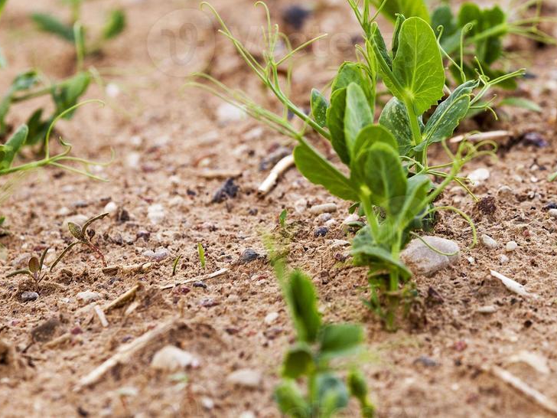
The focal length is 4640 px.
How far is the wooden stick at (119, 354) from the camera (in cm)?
137.4
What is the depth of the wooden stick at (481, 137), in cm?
146.4
